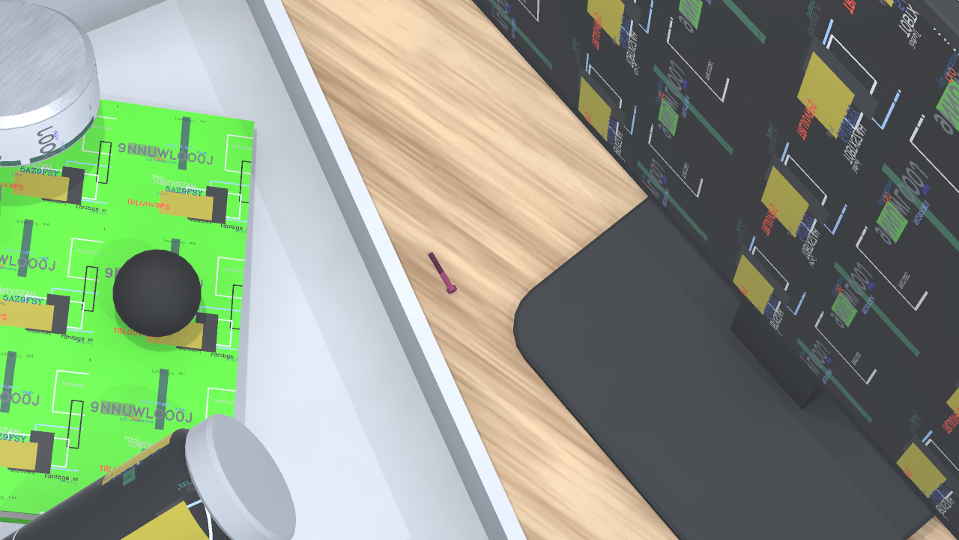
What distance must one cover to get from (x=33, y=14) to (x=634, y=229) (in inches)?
12.79

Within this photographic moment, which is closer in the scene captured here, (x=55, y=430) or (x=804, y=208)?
(x=804, y=208)

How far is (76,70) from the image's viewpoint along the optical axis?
38.94 inches

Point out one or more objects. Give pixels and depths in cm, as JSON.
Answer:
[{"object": "ball", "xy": [156, 292], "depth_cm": 99.1}]

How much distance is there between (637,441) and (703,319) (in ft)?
0.241

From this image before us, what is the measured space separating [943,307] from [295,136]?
1.446ft

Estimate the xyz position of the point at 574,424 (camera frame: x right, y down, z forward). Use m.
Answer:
(0.049, 0.079, 1.062)

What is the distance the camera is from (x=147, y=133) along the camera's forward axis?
1077 mm

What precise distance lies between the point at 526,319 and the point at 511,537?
17.3 cm

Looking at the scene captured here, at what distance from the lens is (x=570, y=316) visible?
1.070 meters

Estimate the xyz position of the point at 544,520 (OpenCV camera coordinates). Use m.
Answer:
(0.033, 0.126, 1.047)

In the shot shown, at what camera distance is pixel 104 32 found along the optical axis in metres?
1.129

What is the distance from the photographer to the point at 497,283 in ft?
3.563

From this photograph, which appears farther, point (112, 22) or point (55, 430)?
point (112, 22)

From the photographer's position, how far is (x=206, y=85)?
1119 millimetres

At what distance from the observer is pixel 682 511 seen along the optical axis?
3.405 feet

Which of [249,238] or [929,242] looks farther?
[249,238]

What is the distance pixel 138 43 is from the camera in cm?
112.7
